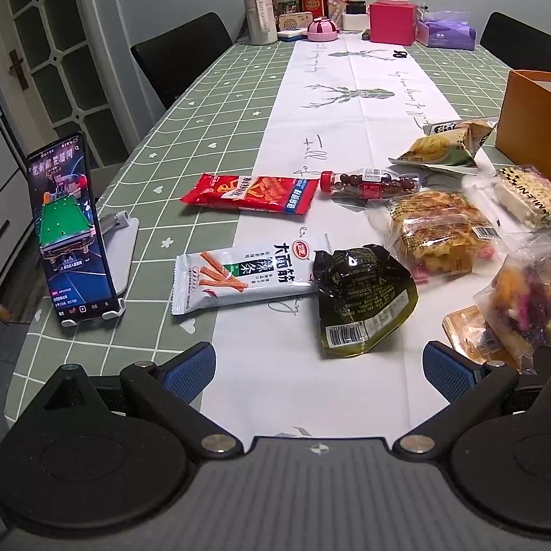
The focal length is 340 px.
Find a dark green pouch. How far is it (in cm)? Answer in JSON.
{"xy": [361, 300], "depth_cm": 24.3}
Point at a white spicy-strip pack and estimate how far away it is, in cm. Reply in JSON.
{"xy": [245, 277], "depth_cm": 26.9}
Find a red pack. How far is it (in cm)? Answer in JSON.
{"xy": [250, 194], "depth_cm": 34.0}
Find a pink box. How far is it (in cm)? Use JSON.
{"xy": [392, 21], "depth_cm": 71.5}
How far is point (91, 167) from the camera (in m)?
1.494
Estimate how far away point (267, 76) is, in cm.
62.1
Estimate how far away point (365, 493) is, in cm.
4.7
